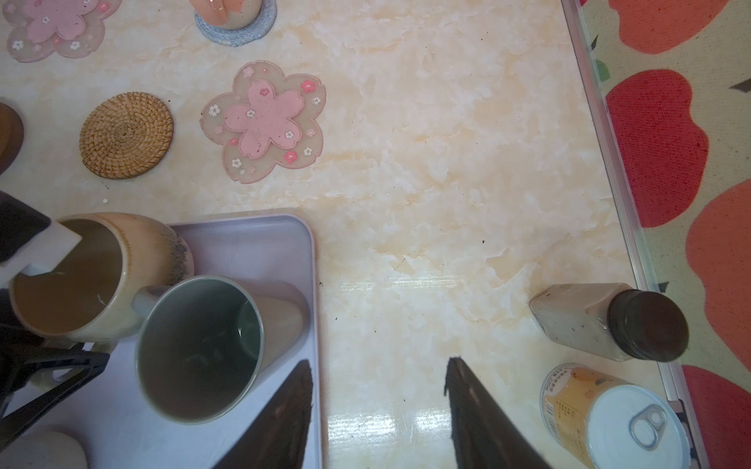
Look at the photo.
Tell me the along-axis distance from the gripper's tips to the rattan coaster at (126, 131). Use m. 0.271
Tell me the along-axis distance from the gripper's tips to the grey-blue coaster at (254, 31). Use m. 0.357
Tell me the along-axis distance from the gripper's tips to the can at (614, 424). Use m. 0.051
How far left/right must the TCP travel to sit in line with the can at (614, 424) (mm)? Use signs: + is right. +179
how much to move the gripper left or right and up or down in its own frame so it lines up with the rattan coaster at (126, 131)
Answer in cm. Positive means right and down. [-30.1, -3.9]
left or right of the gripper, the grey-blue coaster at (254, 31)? left
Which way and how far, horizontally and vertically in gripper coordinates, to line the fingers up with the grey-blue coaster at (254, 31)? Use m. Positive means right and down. [-0.161, -0.144]
